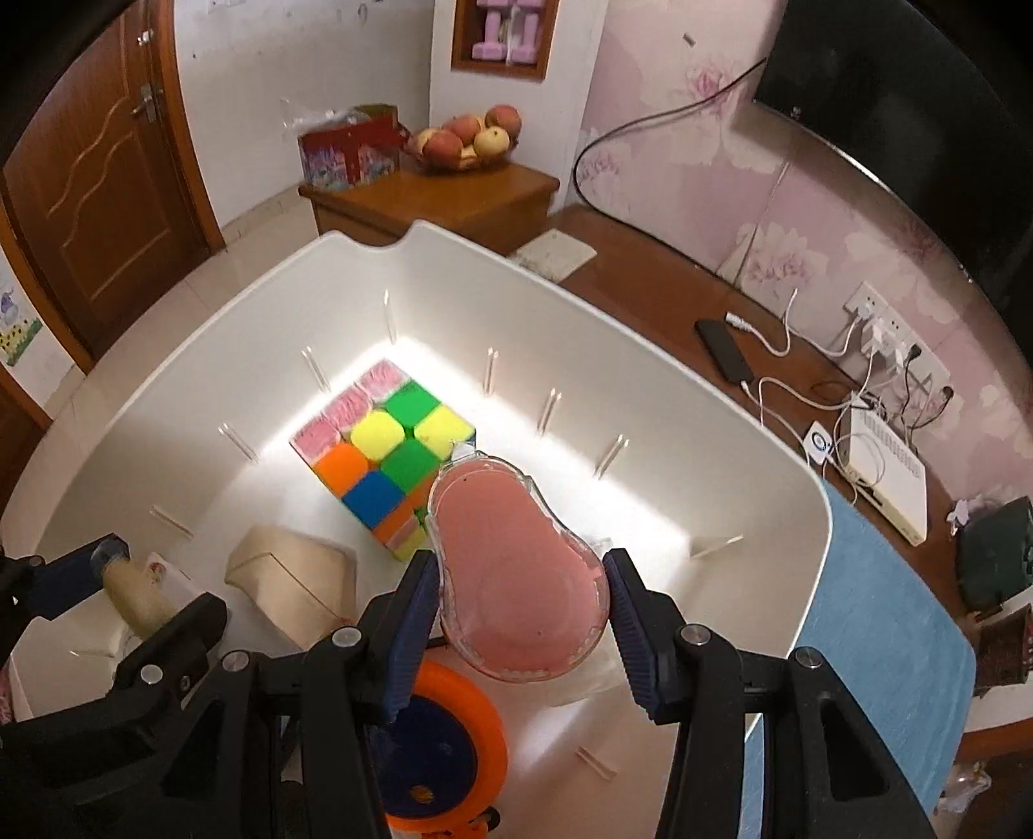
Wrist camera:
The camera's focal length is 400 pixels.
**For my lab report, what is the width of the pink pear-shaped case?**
roughly 4.3 cm

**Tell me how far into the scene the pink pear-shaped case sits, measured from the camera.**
It's roughly 10.2 cm from the lens.

